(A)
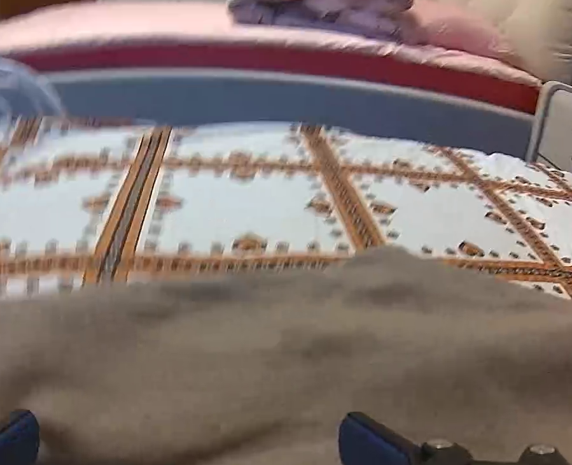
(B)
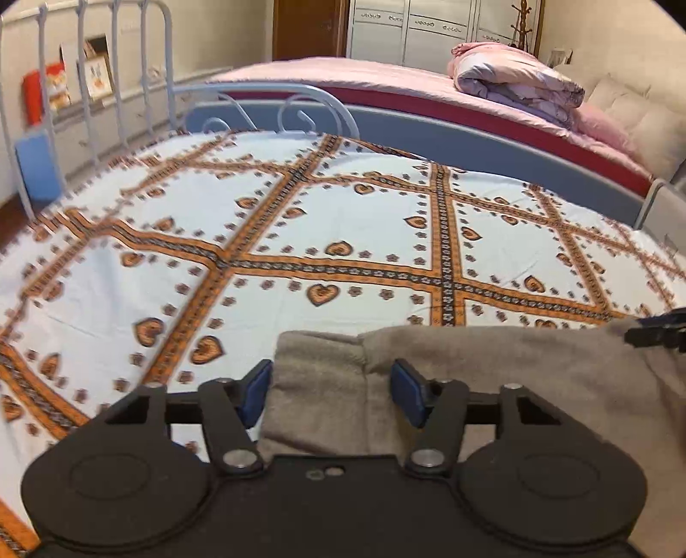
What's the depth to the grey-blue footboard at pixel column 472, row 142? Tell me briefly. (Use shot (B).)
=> Approximately 85.3cm.
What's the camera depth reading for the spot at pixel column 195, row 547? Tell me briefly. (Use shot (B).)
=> 3.5cm from the camera.
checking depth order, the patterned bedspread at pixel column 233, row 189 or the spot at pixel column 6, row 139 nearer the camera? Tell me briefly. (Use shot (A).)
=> It looks like the patterned bedspread at pixel column 233, row 189 is nearer.
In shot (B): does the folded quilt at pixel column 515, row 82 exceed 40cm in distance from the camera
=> Yes
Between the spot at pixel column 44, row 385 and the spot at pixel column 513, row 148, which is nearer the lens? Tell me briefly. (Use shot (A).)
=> The spot at pixel column 44, row 385 is in front.
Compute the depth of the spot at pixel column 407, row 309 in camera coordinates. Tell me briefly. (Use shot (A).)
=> Around 27.9cm.
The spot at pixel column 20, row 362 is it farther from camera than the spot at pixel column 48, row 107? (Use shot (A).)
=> No
